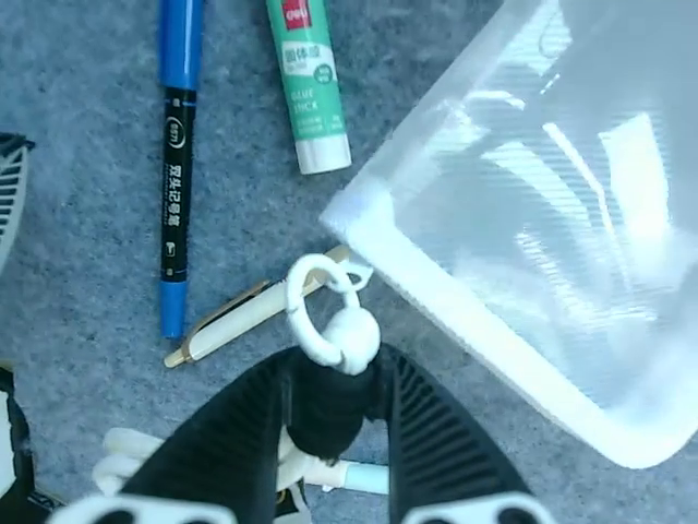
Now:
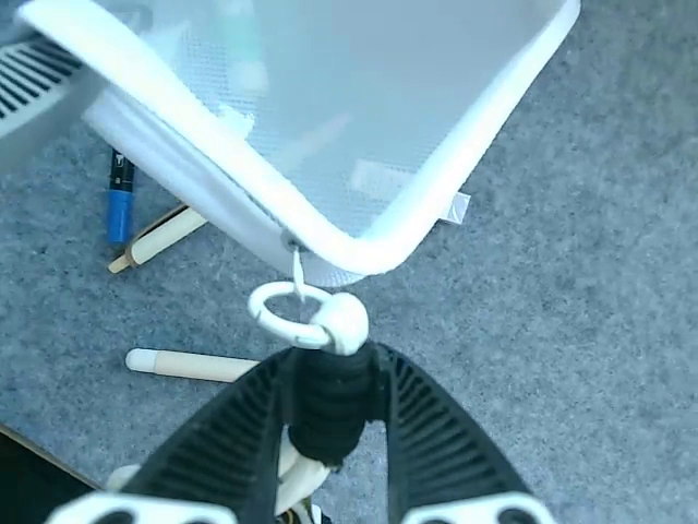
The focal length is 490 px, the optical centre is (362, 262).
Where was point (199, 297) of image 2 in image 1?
hidden
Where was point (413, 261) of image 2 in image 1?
hidden
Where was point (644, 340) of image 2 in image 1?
out of view
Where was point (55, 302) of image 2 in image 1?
[109, 391]
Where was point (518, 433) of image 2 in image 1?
out of view
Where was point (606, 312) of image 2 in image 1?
out of view
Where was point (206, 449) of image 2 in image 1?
on the gripper
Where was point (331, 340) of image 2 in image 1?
moved
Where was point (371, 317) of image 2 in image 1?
hidden
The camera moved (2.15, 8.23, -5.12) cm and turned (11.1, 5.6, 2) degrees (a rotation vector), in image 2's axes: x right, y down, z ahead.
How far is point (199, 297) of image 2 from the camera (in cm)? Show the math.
In image 1: hidden, so can't triangulate
Estimated depth ~ 25.2 cm
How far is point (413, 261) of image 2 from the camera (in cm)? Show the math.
In image 1: hidden, so can't triangulate
Estimated depth ~ 26.0 cm
